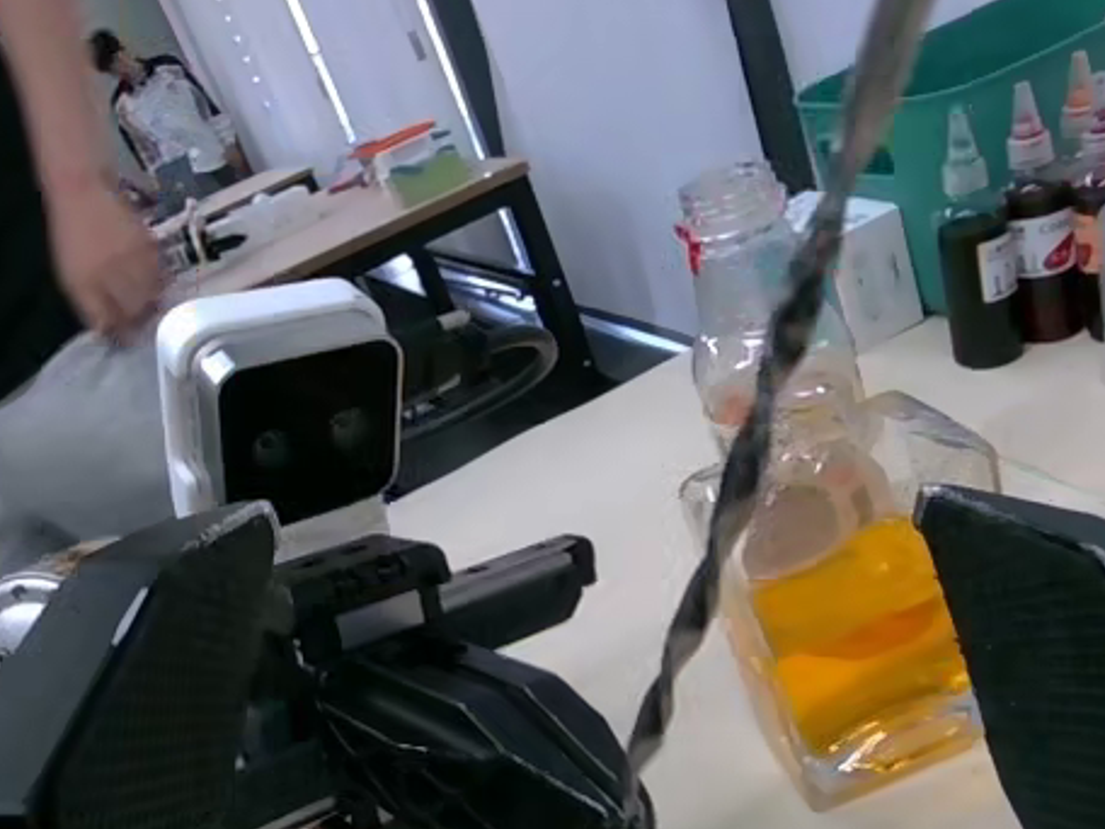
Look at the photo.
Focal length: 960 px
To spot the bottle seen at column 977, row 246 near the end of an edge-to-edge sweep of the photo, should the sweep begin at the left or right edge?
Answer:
Left.
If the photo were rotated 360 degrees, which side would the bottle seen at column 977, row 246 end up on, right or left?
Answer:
Right.
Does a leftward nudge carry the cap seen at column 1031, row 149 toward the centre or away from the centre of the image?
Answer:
Toward the centre.
